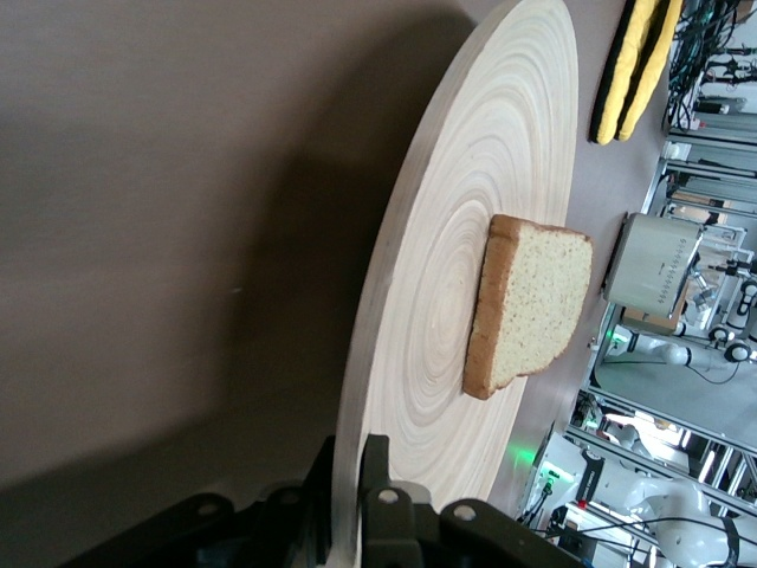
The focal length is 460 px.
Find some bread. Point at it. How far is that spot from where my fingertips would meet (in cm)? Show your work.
Where the fingertips would meet: pixel (353, 462), depth: about 16.4 cm
Bread: pixel (532, 302), depth: about 29.7 cm
Ahead = object depth - fingertip depth = 29.7 - 16.4 = 13.3 cm
Right of the fingertips: about 10.8 cm
Down from the fingertips: about -5.4 cm
Straight-line distance = sqrt(ahead^2 + right^2 + down^2) = sqrt(13.3^2 + 10.8^2 + (-5.4)^2) = 18.0 cm
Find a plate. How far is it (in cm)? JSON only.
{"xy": [473, 225], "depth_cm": 23.8}
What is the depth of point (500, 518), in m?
0.11
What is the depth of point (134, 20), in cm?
9.7
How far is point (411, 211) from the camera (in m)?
0.12
